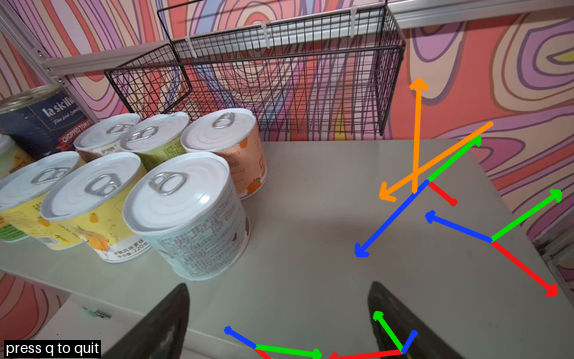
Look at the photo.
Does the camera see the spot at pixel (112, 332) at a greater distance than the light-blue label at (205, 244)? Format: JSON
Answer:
{"answer": true}
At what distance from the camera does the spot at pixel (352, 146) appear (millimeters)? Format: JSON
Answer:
{"answer_mm": 240}
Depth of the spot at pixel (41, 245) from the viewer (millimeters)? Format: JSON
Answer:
{"answer_mm": 217}
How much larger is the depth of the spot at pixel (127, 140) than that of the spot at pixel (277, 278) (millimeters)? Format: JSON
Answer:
{"answer_mm": 73}
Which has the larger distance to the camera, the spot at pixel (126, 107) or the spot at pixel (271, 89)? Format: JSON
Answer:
{"answer": "spot at pixel (271, 89)"}
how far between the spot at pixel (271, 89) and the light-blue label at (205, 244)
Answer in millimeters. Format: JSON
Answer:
{"answer_mm": 371}
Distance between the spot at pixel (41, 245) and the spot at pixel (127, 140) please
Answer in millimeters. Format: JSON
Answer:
{"answer_mm": 140}
